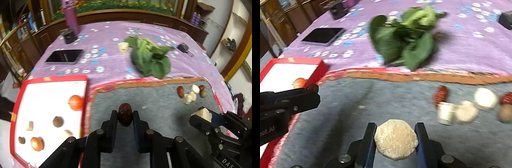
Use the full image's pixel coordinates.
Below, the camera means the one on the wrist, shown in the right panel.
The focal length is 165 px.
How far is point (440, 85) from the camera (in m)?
0.215
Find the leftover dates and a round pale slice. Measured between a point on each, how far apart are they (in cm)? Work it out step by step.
Leftover dates: at (441, 94), depth ≈ 19.5 cm
Round pale slice: at (396, 143), depth ≈ 9.6 cm
Difference in the image plane ≈ 6.2 cm
Depth difference = 19.5 − 9.6 = 9.9 cm
Distance = √(difference in the image plane² + depth difference²) = √(6.2² + 9.9²) = 11.7 cm
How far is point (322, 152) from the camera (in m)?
0.192
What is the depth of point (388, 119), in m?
0.205
